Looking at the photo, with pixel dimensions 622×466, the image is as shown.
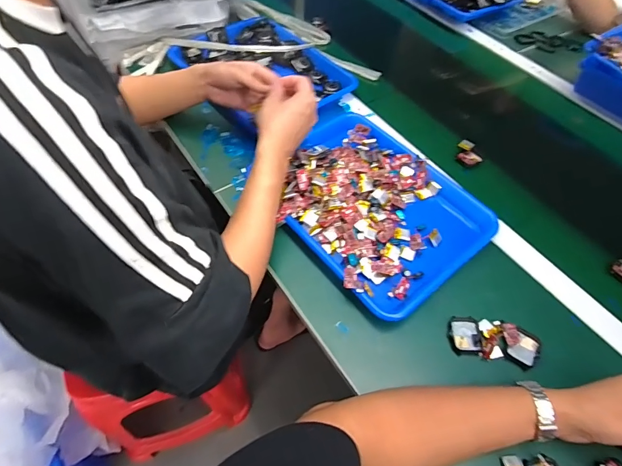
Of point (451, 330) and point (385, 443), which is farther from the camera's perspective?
point (451, 330)

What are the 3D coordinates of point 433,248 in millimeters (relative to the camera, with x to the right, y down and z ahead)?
(175, 22, 529)

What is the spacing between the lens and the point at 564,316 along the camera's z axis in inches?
18.79

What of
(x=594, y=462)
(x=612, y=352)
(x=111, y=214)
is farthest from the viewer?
(x=612, y=352)

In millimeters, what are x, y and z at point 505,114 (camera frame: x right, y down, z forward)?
(555, -336, 1044)

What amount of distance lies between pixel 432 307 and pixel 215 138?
0.446 m

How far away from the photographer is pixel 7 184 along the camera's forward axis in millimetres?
261

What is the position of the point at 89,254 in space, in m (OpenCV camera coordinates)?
(-0.169, 0.016, 0.303)

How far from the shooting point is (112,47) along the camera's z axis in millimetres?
774

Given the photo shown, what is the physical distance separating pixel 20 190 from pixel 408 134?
0.625 metres

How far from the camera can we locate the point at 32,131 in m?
0.260

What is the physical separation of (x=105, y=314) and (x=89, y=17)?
0.612 m

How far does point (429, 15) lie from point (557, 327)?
2.699 ft

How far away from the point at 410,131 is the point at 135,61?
0.561 metres

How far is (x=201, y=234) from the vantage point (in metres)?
0.403

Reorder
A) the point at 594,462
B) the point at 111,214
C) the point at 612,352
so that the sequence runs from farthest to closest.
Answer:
the point at 612,352 → the point at 594,462 → the point at 111,214

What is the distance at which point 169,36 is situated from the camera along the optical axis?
0.782m

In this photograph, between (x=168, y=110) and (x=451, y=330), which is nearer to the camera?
(x=451, y=330)

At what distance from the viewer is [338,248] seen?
52.0cm

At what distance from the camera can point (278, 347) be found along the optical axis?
3.548 ft

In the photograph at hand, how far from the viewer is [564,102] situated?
73.5 cm

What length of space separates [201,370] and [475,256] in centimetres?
37.2
